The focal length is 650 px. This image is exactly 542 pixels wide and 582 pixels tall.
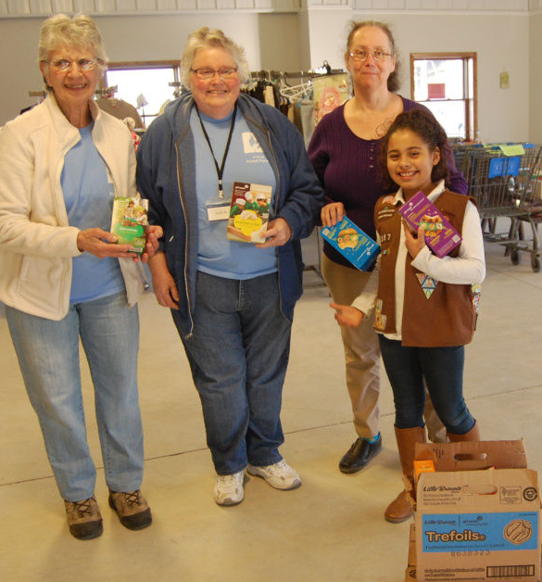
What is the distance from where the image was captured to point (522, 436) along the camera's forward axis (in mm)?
2649

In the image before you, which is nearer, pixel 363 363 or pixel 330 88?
pixel 363 363

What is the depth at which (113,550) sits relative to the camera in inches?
81.3

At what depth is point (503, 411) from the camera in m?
2.89

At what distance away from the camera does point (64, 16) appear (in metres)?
1.82

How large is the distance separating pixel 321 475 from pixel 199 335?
0.76 meters

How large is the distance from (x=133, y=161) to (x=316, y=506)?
1.31 m

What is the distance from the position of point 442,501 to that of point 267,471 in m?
0.92

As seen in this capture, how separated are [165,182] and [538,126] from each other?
10.8 m

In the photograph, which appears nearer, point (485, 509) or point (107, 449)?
point (485, 509)

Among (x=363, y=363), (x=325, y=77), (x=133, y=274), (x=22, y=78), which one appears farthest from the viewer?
(x=22, y=78)

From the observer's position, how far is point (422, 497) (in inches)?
63.3

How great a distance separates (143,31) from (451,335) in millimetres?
8896

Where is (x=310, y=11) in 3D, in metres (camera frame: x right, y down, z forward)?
(0.59, -4.14, 9.60)

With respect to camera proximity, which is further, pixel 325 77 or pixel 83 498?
pixel 325 77

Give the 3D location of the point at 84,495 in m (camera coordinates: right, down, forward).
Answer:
(-0.62, 0.68, 2.16)

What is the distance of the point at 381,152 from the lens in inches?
79.2

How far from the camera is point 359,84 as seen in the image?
221 cm

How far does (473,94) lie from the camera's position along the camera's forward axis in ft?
36.3

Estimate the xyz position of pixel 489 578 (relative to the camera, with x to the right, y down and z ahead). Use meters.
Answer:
(0.55, 0.72, 1.64)

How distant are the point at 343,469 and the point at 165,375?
56.5 inches

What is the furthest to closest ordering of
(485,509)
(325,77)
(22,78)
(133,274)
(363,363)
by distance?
(22,78), (325,77), (363,363), (133,274), (485,509)

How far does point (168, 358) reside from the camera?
12.8 feet
